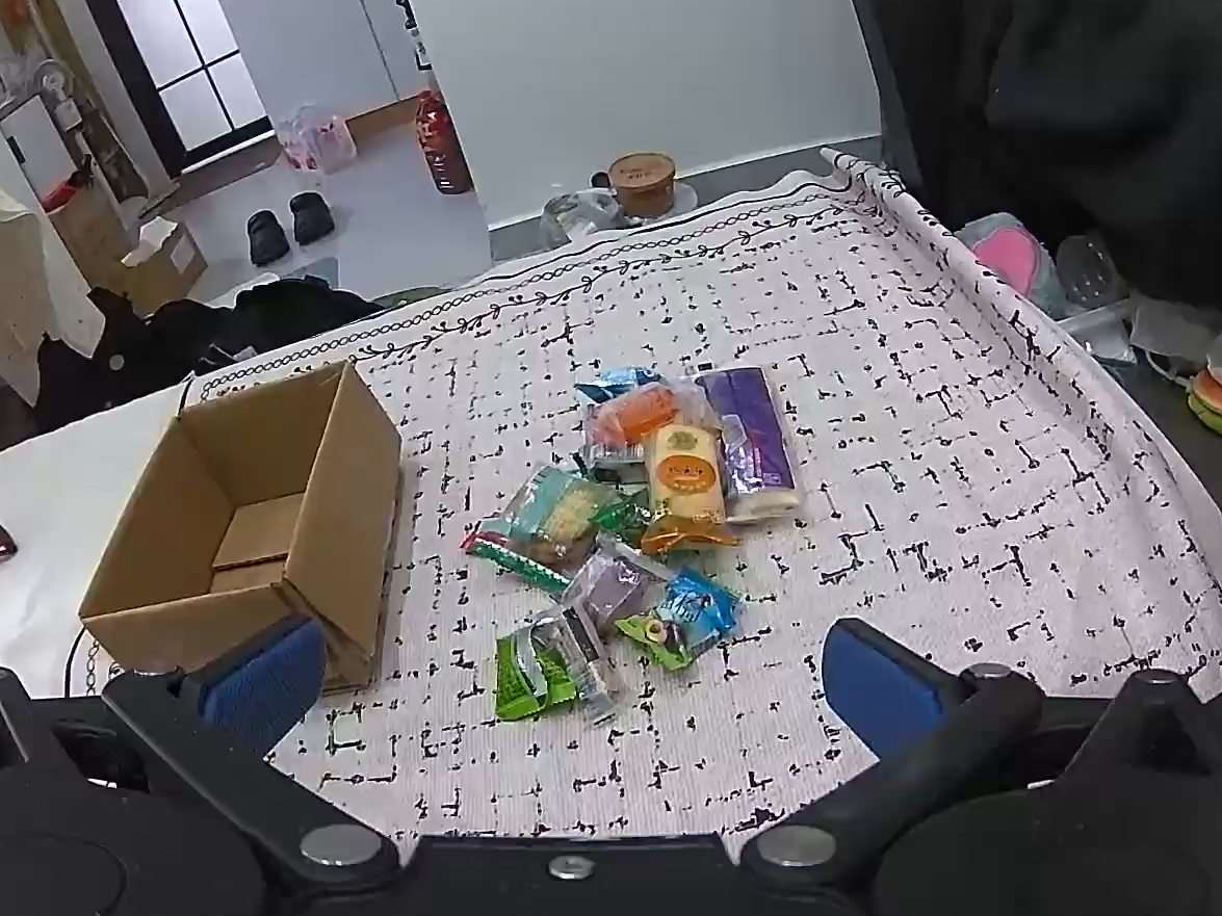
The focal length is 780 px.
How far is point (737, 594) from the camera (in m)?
0.394
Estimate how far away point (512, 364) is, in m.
0.624
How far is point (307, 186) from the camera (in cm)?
245.9
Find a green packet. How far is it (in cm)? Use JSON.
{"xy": [535, 681], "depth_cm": 37.9}
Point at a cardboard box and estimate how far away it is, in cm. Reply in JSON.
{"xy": [257, 517], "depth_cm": 57.1}
